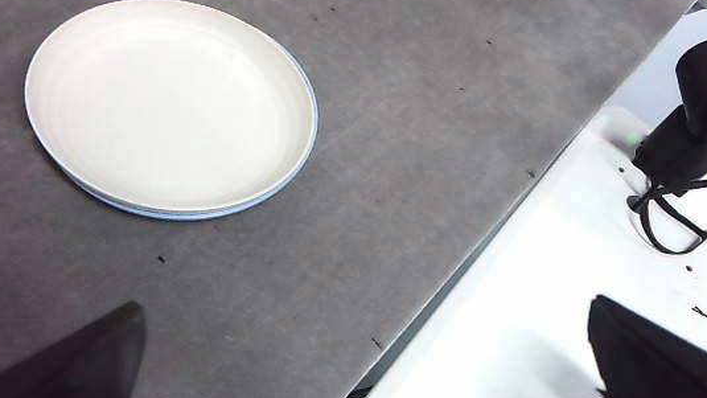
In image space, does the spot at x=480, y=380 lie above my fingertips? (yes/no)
No.

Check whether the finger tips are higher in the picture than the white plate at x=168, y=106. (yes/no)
No.

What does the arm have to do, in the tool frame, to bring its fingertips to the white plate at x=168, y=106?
161 millimetres to the left; 48 millimetres down; 362 millimetres forward.

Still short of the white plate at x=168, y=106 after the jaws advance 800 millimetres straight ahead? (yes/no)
No.

